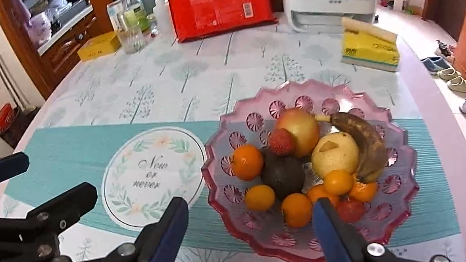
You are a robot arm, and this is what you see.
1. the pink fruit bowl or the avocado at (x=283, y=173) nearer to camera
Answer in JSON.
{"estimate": "avocado"}
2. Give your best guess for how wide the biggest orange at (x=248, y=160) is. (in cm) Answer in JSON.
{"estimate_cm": 3.9}
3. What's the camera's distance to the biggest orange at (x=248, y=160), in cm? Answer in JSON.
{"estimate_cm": 28.8}
